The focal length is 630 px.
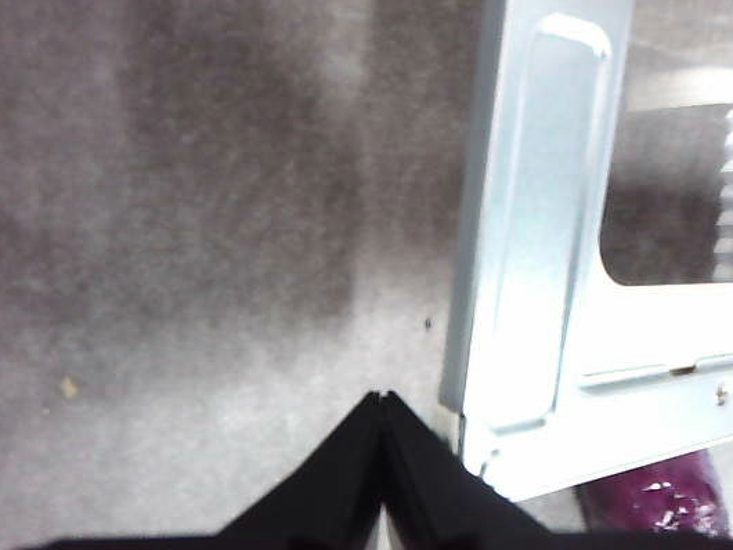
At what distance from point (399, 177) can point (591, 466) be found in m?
0.08

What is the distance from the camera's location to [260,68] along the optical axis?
0.419 ft

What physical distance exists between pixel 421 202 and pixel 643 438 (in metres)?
0.07

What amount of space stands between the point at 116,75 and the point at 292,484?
7.8cm

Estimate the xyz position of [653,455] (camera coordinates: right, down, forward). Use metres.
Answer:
(0.061, 0.039, 0.133)

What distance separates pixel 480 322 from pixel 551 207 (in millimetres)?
22

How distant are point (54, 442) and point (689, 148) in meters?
0.20

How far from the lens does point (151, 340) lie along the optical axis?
12.9 centimetres

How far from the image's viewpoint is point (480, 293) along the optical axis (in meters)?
0.10

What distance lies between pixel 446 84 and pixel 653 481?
13.4 centimetres

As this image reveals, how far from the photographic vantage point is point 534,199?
3.95 inches

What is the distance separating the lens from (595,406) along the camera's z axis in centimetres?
12.1

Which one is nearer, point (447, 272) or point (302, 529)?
point (302, 529)

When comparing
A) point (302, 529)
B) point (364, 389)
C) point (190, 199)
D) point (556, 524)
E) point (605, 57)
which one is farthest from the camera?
point (556, 524)

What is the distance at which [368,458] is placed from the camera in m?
0.10

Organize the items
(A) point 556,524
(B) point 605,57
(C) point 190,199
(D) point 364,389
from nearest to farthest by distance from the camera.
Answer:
(B) point 605,57
(C) point 190,199
(D) point 364,389
(A) point 556,524

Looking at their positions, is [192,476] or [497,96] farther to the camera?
[192,476]

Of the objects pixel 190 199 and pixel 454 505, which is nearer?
pixel 454 505

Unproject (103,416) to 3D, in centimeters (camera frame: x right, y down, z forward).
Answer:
(-5.3, 2.9, 12.8)

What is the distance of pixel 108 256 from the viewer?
12.1 centimetres

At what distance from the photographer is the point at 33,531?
4.97 inches

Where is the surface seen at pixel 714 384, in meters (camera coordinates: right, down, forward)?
(0.079, 0.025, 0.140)

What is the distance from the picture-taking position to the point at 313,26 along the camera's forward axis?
131 mm
